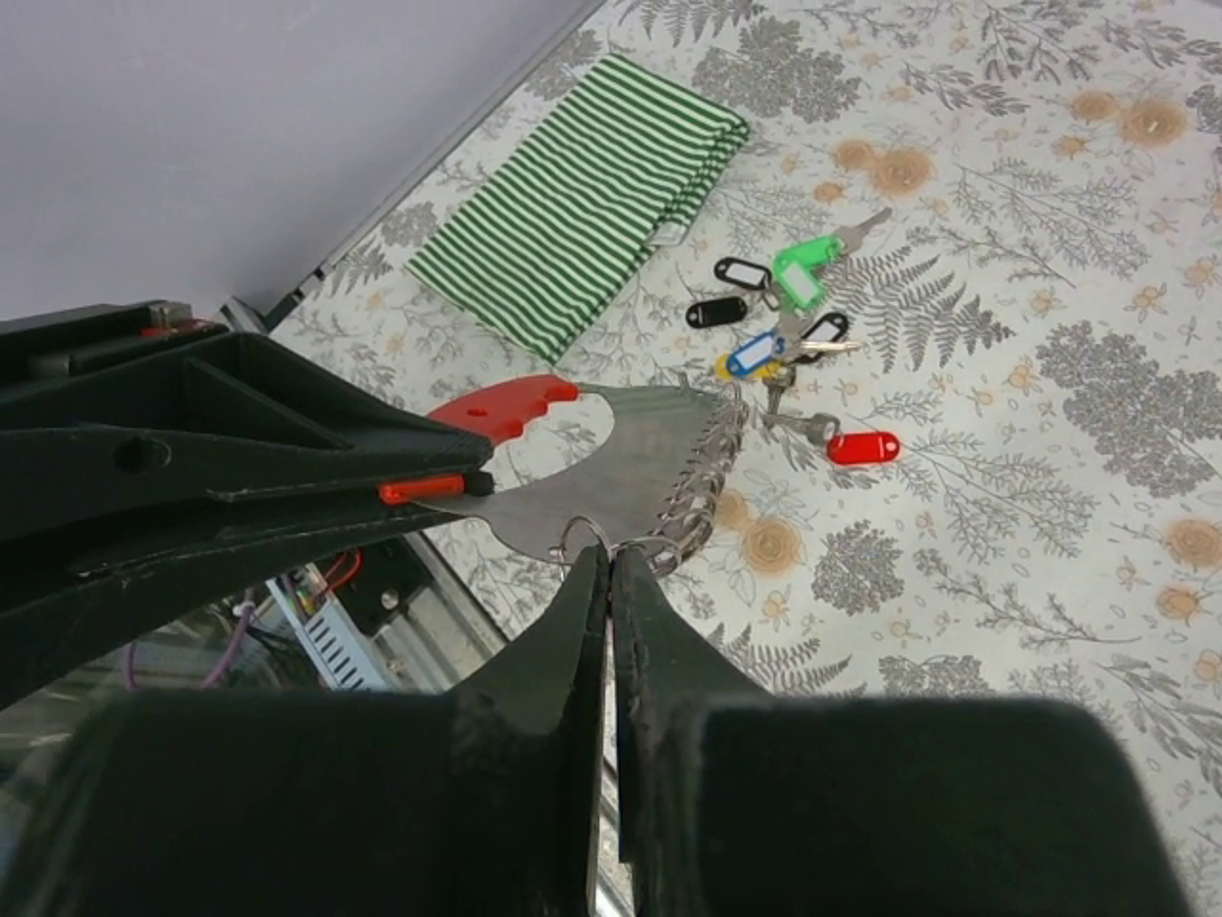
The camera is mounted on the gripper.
Compute the position of the red-tagged key relative to the camera in mm. Axis convention: x right, y down, z forward.
Answer:
(161, -13, 515)
